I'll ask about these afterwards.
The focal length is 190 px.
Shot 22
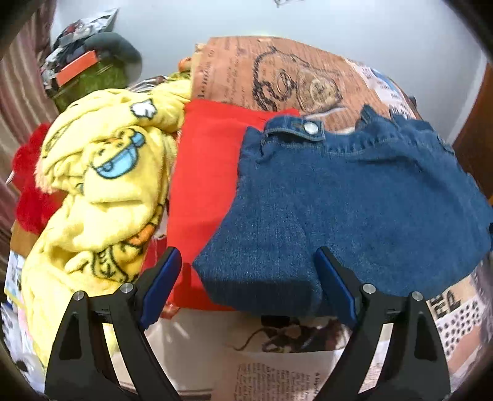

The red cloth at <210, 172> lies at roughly 17.8 cm from the camera.
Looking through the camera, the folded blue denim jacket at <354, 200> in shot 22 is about 14.2 cm away.
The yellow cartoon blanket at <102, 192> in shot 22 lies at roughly 15.0 cm from the camera.
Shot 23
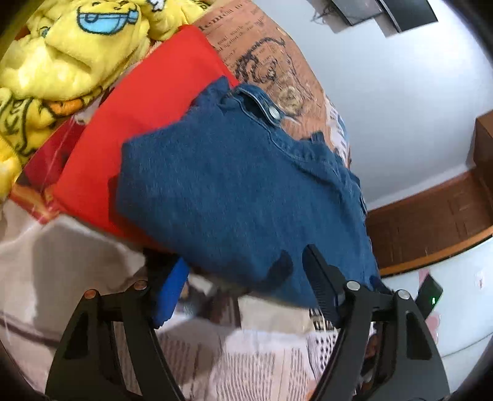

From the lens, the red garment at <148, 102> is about 11.7 cm away.
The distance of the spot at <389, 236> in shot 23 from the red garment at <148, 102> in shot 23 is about 228.1 cm.
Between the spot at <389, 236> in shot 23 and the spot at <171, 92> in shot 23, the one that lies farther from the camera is the spot at <389, 236> in shot 23.
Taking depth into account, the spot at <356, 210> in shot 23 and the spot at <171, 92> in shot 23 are 28.6 cm apart.
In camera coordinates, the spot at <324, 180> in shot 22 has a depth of 15.8 cm.
